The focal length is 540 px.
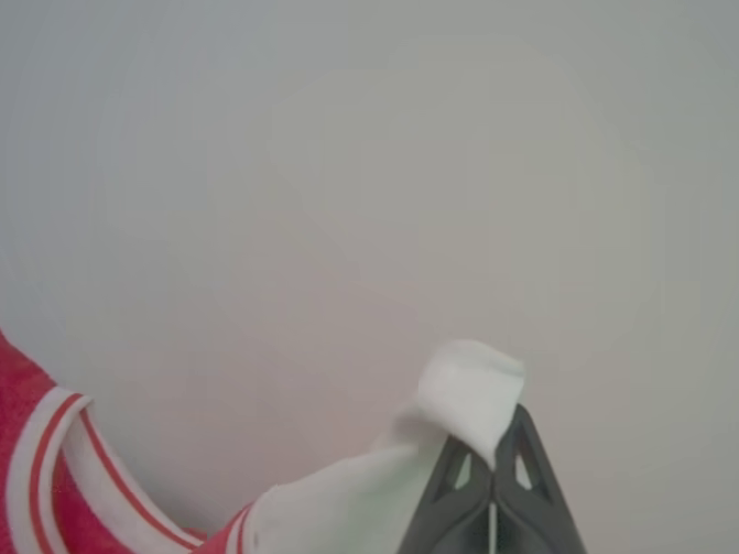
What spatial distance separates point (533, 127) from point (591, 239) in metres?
0.058

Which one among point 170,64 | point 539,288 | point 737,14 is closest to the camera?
point 737,14

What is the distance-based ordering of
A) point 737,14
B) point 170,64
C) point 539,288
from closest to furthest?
point 737,14 → point 539,288 → point 170,64

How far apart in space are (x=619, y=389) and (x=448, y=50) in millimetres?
181

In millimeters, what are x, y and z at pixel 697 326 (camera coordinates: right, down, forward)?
(149, 22, 228)

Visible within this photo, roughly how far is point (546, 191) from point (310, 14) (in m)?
0.142

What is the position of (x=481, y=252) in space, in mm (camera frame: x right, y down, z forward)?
(55, -12, 270)

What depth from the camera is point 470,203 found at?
267 mm

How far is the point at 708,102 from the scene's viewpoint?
210 millimetres

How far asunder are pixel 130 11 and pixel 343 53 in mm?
130

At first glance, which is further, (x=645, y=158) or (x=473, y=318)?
(x=473, y=318)

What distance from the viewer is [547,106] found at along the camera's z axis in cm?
24.1

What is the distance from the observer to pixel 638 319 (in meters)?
0.240

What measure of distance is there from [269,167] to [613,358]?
0.692ft

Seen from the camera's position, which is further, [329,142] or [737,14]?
[329,142]

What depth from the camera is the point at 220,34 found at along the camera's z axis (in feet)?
1.017

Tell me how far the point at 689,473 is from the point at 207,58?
330 mm

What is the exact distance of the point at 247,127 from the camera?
320 millimetres

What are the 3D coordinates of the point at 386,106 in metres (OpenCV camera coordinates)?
(0.009, -0.082, 0.278)

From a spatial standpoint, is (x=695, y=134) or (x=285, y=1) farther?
(x=285, y=1)

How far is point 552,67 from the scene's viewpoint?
9.34 inches

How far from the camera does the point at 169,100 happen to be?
345 millimetres

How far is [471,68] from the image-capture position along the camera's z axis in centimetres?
25.4
